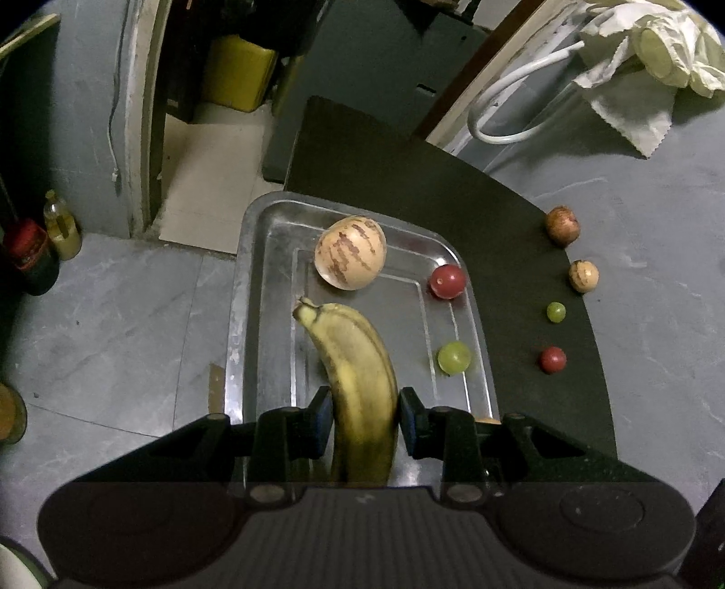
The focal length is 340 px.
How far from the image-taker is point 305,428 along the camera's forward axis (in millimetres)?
108

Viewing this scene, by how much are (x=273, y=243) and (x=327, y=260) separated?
2.12 inches

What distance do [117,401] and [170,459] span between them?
93.1cm

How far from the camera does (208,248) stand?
40.17 inches

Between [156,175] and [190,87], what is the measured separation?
1.948ft

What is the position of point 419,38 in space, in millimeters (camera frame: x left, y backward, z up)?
(-157, -744, 829)

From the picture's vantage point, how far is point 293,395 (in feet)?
0.665

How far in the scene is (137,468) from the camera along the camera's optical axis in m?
0.059

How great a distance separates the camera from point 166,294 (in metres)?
0.906

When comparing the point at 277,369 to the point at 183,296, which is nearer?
the point at 277,369

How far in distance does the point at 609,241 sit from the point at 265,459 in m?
0.587

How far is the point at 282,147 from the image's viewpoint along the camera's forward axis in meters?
1.120

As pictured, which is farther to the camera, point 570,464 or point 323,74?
point 323,74

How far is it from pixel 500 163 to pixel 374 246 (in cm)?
66.8

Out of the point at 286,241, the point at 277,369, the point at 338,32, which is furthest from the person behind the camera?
the point at 338,32

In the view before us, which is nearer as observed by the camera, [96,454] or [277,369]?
[277,369]

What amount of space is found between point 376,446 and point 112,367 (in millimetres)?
943

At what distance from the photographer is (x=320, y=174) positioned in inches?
11.87

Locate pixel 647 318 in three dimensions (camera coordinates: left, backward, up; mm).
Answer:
(-414, -368, -6)

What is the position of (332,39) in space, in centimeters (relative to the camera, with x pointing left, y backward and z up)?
(10.3, -74.0, 81.1)

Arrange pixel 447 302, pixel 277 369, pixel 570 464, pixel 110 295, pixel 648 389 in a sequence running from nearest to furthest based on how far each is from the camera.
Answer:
pixel 570 464 → pixel 277 369 → pixel 447 302 → pixel 648 389 → pixel 110 295

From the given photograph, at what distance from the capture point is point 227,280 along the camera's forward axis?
3.371 ft

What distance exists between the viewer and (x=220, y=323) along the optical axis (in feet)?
3.152
